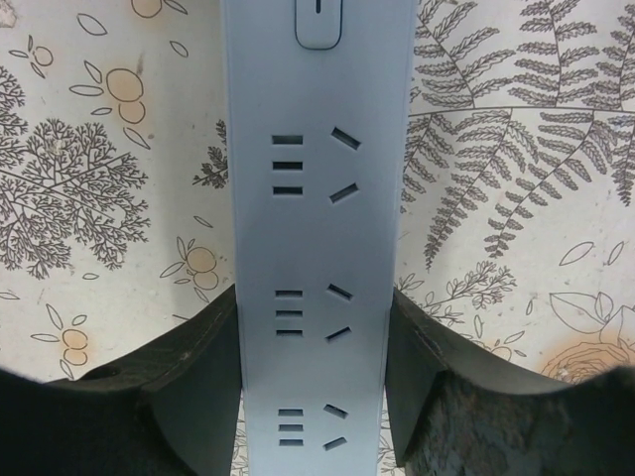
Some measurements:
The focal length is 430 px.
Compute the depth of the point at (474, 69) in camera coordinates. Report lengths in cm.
around 12.6 cm
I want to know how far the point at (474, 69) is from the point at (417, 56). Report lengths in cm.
around 1.8 cm
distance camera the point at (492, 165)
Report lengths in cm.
around 13.6 cm
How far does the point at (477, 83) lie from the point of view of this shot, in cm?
around 12.7 cm
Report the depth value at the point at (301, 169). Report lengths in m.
around 0.106 m
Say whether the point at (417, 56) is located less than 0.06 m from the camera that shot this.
no
